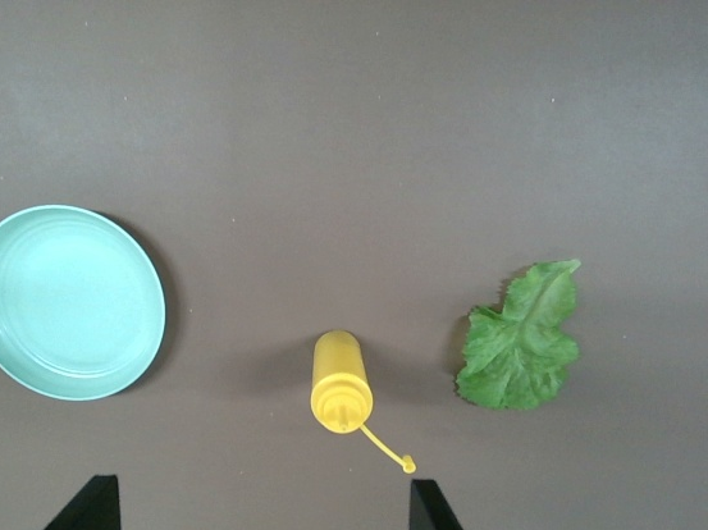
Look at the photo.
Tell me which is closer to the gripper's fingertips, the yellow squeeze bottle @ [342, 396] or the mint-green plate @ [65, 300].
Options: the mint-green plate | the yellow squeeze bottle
the yellow squeeze bottle
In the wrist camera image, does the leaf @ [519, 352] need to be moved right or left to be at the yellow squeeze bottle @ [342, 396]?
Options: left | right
left
